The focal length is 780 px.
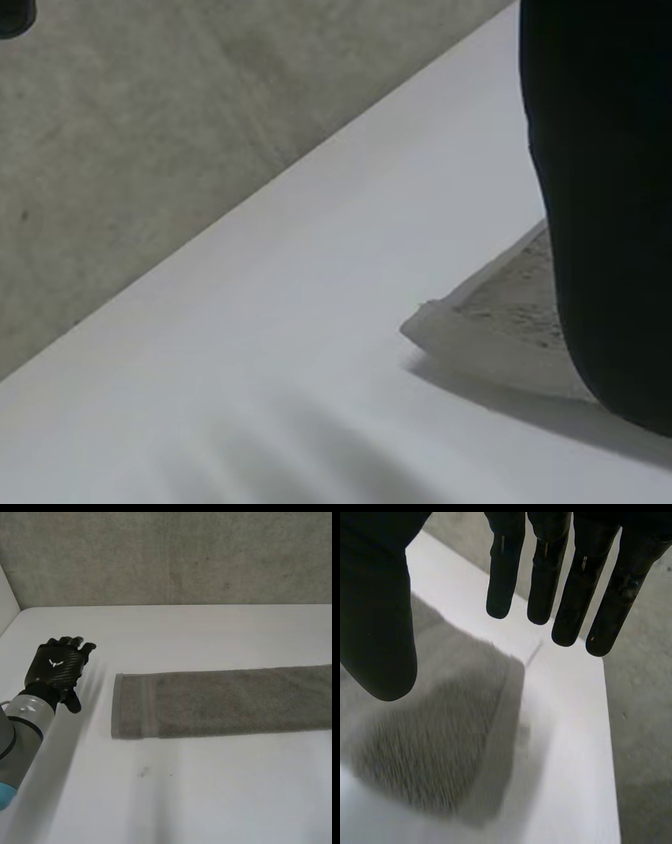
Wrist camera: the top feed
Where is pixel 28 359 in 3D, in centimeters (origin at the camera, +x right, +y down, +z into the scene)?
(-26.1, 9.1, 62.8)

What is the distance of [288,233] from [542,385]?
30.8cm

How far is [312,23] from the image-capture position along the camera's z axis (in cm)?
70.3

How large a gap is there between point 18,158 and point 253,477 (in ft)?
1.38

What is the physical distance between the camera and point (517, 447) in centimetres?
23.3

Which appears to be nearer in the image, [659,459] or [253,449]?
[659,459]

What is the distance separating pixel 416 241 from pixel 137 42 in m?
0.35

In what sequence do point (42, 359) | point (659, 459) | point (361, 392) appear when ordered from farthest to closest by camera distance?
point (42, 359)
point (361, 392)
point (659, 459)

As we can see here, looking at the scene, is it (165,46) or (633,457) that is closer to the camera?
(633,457)

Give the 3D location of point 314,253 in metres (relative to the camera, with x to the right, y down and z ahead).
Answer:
(-0.014, 0.001, 0.473)

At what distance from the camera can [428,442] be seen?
256 mm

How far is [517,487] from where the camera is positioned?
21.9 cm

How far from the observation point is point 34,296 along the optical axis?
0.62 metres

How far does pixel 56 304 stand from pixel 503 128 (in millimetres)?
388

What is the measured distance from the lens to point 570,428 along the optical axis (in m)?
0.23

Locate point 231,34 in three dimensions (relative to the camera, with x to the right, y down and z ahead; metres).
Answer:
(-0.092, -0.189, 0.672)

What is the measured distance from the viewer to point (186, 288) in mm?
553

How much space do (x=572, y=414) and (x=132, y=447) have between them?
220 millimetres

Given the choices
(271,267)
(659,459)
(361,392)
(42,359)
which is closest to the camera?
(659,459)

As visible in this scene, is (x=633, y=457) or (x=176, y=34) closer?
(x=633, y=457)

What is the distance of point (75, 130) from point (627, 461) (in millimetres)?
531

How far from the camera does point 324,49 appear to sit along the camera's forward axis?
71.1 centimetres

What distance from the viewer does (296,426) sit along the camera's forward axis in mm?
307
